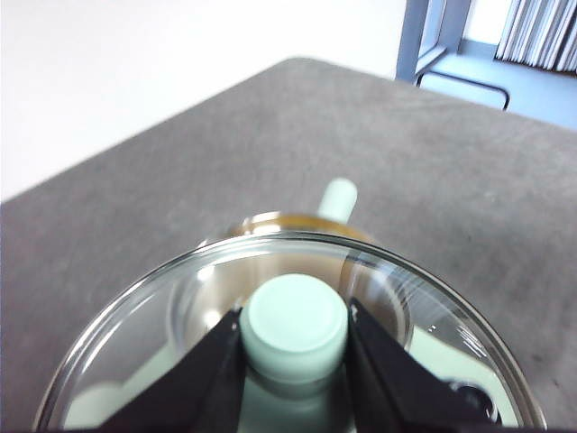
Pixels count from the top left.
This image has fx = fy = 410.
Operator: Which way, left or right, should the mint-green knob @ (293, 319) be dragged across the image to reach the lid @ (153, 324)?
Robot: Left.
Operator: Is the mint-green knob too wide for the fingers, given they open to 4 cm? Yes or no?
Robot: No.
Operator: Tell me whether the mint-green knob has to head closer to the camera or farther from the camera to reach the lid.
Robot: Farther.
